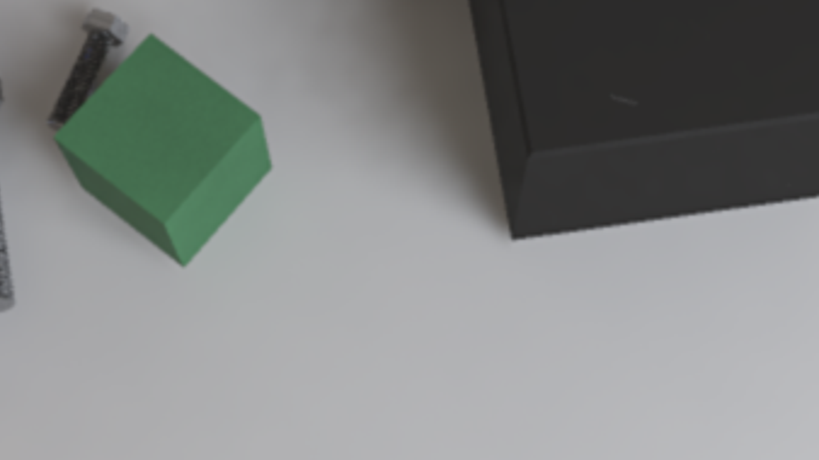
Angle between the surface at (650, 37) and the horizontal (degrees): 0
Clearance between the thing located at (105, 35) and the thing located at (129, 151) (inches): 0.3
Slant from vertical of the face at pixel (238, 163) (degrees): 0
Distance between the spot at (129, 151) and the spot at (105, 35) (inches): 1.5
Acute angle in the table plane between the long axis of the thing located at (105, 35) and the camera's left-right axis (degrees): 69
